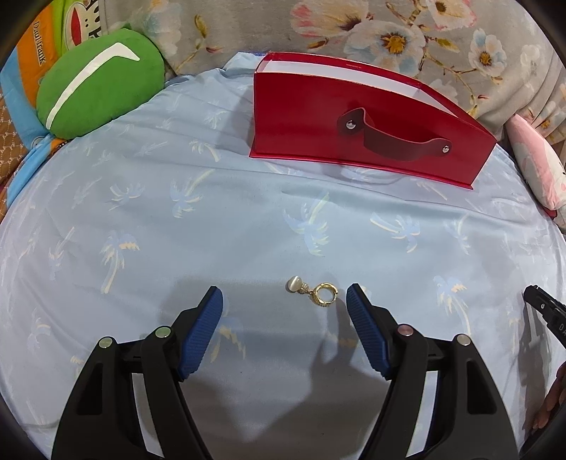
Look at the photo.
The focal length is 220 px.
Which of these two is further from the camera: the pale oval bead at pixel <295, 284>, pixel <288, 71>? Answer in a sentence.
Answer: Pixel <288, 71> is the farther one.
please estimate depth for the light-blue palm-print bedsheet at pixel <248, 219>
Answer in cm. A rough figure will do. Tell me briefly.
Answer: About 16 cm from the camera.
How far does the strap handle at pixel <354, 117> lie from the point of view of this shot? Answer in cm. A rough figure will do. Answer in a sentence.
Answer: I'd estimate 18 cm.
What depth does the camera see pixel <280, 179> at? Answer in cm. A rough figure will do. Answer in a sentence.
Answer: It's 18 cm away.
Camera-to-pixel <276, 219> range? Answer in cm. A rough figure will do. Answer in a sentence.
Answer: The camera is 16 cm from pixel <276, 219>.
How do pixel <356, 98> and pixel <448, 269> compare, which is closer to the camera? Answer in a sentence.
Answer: That's pixel <448, 269>.
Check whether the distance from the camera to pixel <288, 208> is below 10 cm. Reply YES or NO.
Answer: NO
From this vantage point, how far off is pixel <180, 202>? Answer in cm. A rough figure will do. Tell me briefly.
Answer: Roughly 17 cm from the viewpoint.
